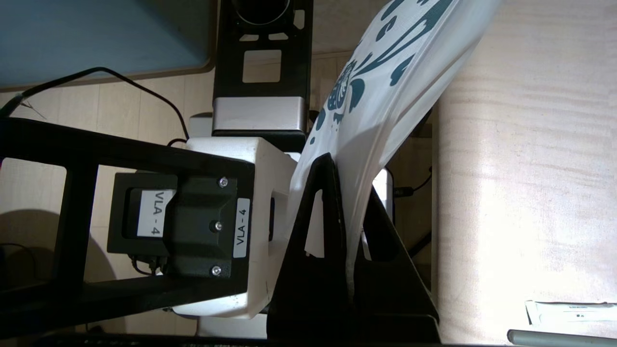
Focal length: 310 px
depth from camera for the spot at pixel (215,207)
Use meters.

Maybe 0.210 meters.

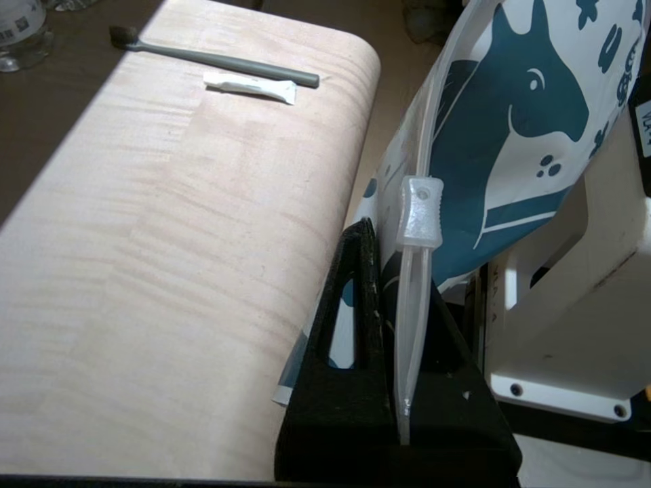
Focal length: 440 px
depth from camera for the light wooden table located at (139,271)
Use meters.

Maybe 0.277 meters.

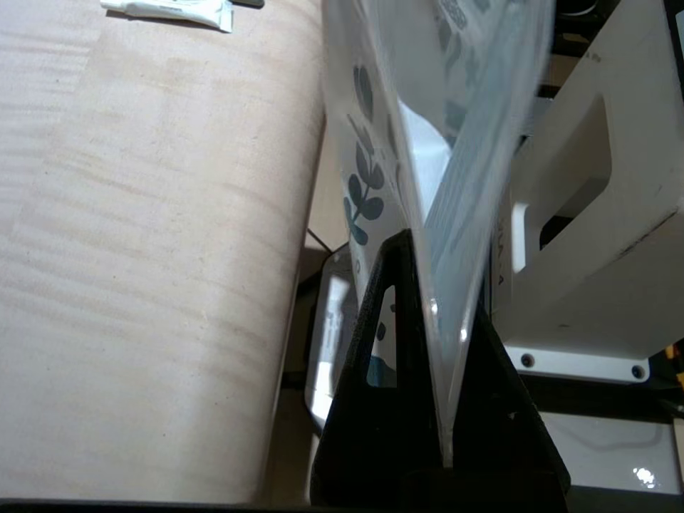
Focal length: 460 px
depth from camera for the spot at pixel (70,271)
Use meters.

Maybe 0.225 meters.

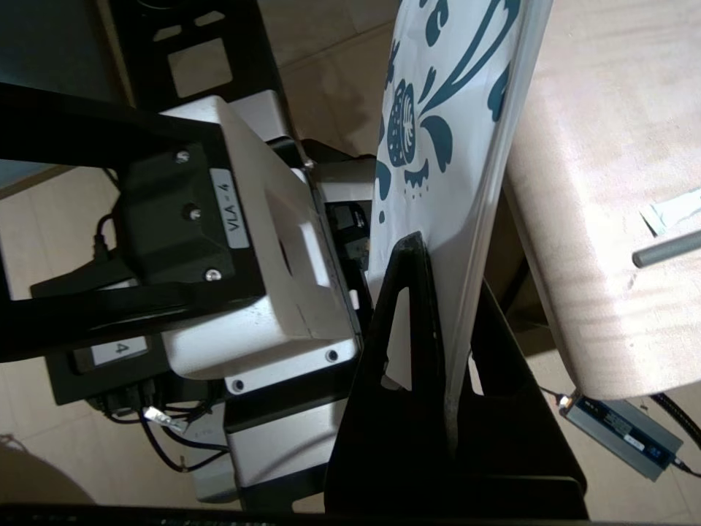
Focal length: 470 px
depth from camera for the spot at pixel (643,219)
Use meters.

Maybe 0.281 meters.

